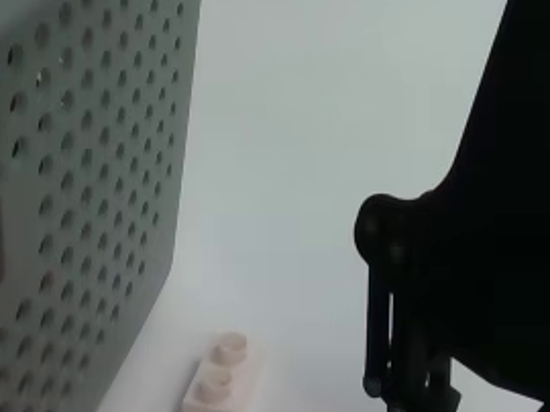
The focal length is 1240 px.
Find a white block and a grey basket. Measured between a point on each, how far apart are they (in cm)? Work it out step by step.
White block: at (223, 390), depth ≈ 34.6 cm
Grey basket: at (13, 135), depth ≈ 23.6 cm
Gap in the image plane ≈ 7.7 cm
Depth gap = 34.6 - 23.6 = 11.0 cm
Distance = √(gap in the image plane² + depth gap²) = √(7.7² + 11.0²) = 13.4 cm
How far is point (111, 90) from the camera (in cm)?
28.1
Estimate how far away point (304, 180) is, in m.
0.457
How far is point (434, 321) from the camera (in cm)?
27.7
